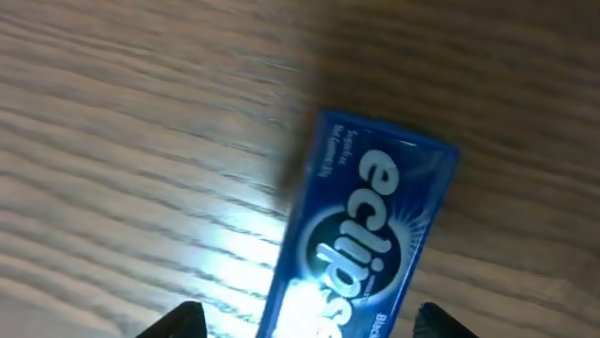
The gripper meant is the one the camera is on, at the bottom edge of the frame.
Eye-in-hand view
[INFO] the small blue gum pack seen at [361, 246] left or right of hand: right
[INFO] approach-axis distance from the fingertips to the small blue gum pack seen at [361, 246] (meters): 0.017
